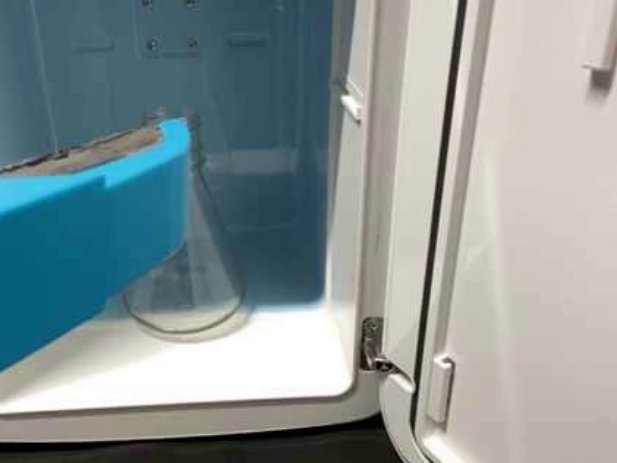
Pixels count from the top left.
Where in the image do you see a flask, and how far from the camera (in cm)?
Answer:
(205,289), 44.4 centimetres
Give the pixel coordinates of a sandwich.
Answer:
The camera can't see the sandwich from here.
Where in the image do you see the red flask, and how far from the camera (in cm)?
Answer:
I can't tell, because I don't see any red flask.
